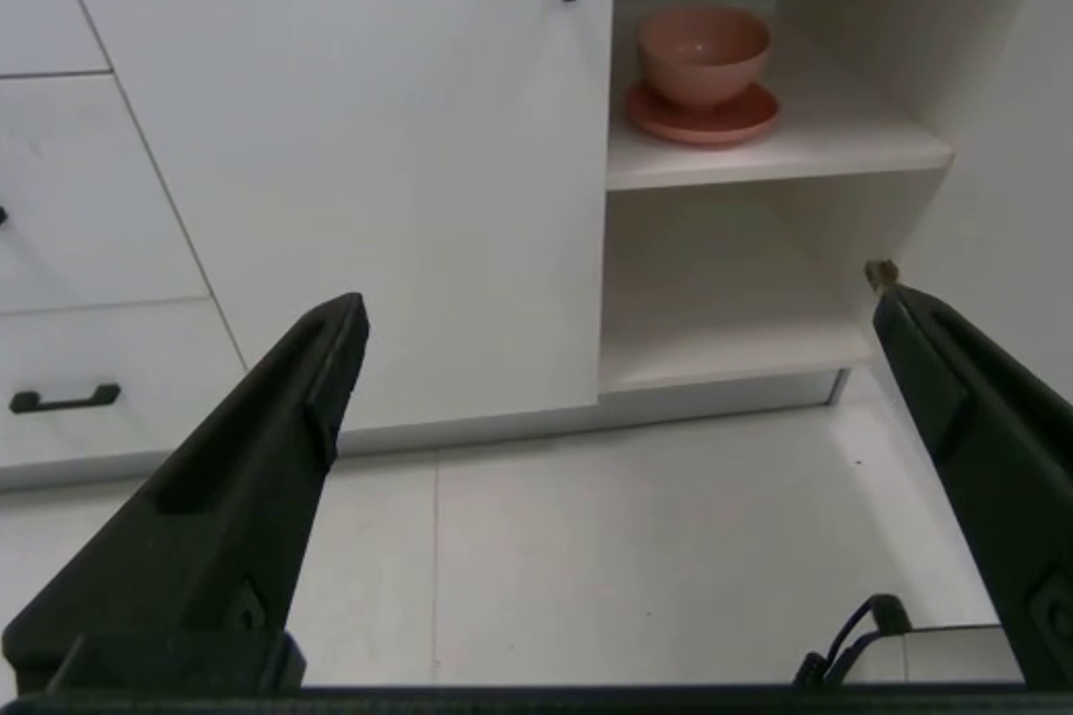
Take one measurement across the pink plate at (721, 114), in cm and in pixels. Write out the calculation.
True size ≈ 15.9 cm
Edges: (628, 113), (777, 116)
Apparent size = √((777 − 628)² + (116 − 113)²) = 149 px
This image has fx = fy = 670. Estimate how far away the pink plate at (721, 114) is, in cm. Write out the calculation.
Depth = focal length × true size ÷ apparent size = 670 × 15.9 ÷ 149 = 71.5 cm
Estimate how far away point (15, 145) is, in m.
0.542
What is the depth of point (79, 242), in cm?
60.0
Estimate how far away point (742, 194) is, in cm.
109.1
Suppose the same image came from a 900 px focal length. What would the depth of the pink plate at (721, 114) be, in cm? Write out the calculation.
Depth = focal length × true size ÷ apparent size = 900 × 15.9 ÷ 149 = 96.0 cm
